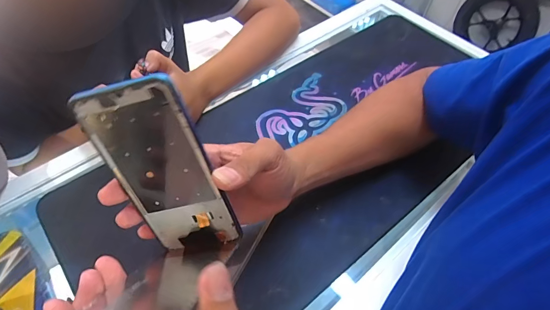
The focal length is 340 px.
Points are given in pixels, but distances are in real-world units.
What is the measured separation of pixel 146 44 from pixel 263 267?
0.412 meters

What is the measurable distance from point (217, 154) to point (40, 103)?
13.82 inches

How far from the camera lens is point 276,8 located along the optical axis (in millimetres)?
587

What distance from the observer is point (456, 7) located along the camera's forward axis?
2.091 m

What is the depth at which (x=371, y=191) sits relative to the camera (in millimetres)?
434

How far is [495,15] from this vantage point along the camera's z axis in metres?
2.204

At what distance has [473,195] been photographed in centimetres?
28.8

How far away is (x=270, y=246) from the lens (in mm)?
390

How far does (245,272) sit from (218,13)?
44.6cm

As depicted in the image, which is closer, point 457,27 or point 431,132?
point 431,132

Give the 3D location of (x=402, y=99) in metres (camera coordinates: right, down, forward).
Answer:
(0.153, -0.067, 0.405)

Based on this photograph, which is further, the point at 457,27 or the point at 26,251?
the point at 457,27

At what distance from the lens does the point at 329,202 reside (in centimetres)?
42.6

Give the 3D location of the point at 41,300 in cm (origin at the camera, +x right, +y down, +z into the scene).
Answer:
(-24.0, 14.9, 34.7)

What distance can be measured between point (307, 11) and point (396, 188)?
1.896 metres

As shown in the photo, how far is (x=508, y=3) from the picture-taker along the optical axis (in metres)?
2.140

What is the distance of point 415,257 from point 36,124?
0.547 metres

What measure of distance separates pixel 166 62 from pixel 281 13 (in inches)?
10.09

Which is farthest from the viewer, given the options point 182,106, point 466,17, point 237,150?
point 466,17

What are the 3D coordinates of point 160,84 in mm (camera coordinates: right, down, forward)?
(-75, -46, 220)

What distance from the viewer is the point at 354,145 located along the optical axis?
0.393 m

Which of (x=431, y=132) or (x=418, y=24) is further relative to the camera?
(x=418, y=24)

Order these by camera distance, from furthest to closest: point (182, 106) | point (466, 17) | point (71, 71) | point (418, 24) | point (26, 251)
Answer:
point (466, 17) → point (418, 24) → point (71, 71) → point (26, 251) → point (182, 106)
